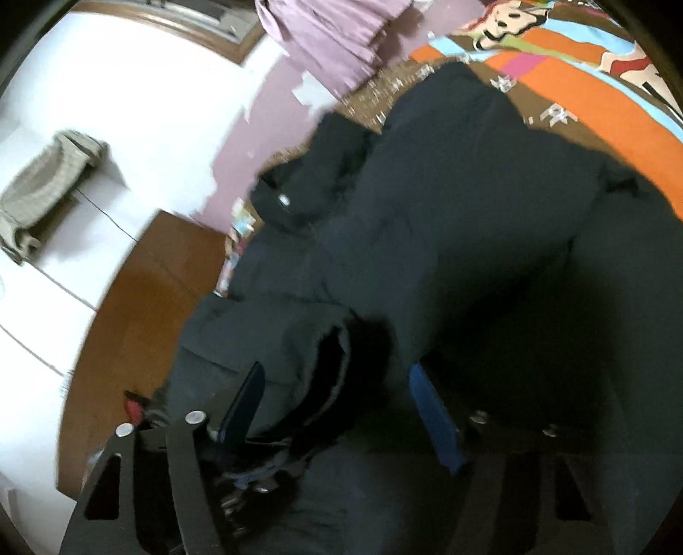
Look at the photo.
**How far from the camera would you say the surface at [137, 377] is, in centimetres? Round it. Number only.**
76

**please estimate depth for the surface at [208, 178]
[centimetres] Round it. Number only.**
110

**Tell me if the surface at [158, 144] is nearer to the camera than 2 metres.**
yes

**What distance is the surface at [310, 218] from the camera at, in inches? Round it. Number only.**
14

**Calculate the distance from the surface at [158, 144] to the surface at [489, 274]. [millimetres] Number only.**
1423

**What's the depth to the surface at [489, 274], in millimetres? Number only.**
116

